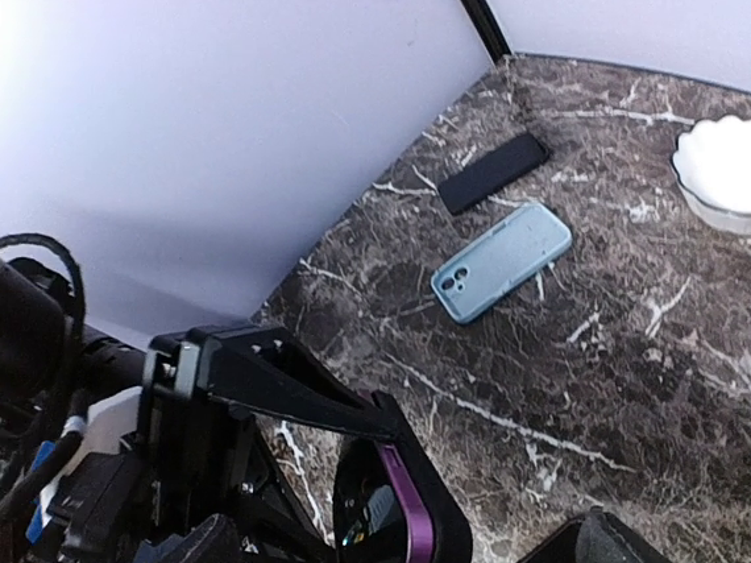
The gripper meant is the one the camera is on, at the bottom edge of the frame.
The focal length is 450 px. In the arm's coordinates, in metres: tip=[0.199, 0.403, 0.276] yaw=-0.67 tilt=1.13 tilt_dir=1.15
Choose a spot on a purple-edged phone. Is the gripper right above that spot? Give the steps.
Purple-edged phone: at (382, 518)
Going straight down, the gripper lands at: (458, 553)
Error right in the picture: about -0.037 m
Error up in the picture: about 0.016 m
Picture right, in the arm's axes = (cos(yaw), sin(yaw)) = (cos(-0.67), sin(-0.67)) = (0.784, -0.621)
Picture up, in the arm's axes = (-sin(yaw), cos(yaw)) = (0.621, 0.784)
Move = error right * picture right + error up * picture up = -0.037 * (0.784, -0.621) + 0.016 * (0.621, 0.784) = (-0.019, 0.036) m
Target = tip + move = (0.199, 0.403) + (-0.019, 0.036) = (0.180, 0.439) m
Distance to move = sqrt((-0.019)^2 + 0.036^2) = 0.041 m
Lined up (within 0.02 m)? 0.041 >= 0.02, so no
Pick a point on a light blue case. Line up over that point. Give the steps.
Light blue case: at (531, 237)
Going straight down, the gripper lands at: (458, 553)
Error right in the picture: about 0.008 m
Error up in the picture: about 0.325 m
Picture right, in the arm's axes = (cos(yaw), sin(yaw)) = (cos(-0.67), sin(-0.67)) = (0.784, -0.621)
Picture up, in the arm's axes = (-sin(yaw), cos(yaw)) = (0.621, 0.784)
Move = error right * picture right + error up * picture up = 0.008 * (0.784, -0.621) + 0.325 * (0.621, 0.784) = (0.208, 0.250) m
Target = tip + move = (0.199, 0.403) + (0.208, 0.250) = (0.407, 0.653) m
Distance to move = sqrt(0.208^2 + 0.250^2) = 0.325 m
Lined up to begin with (within 0.02 m)? 0.325 >= 0.02, so no
